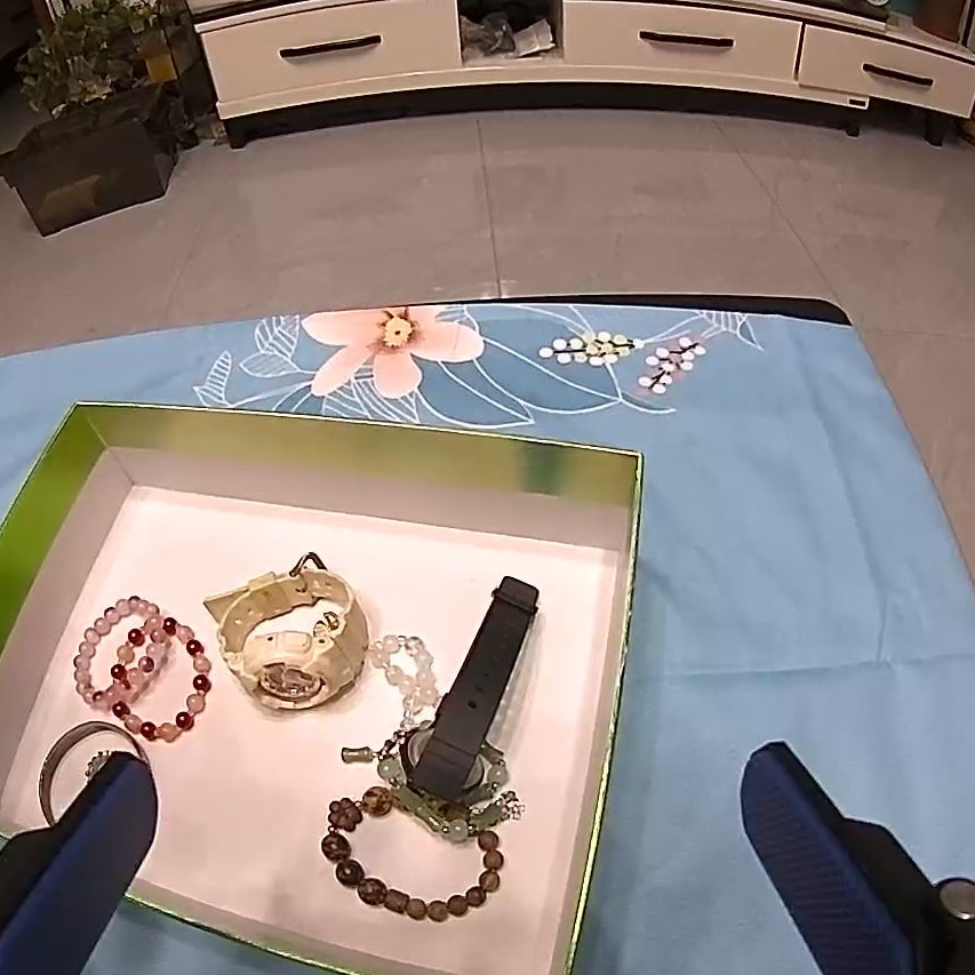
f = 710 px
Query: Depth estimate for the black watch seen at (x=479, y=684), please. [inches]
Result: 10.4 inches.
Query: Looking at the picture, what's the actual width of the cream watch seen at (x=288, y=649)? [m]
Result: 0.062 meters.
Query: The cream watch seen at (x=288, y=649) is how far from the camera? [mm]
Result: 271 millimeters.
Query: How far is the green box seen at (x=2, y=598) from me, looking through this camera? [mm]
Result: 280 millimeters.
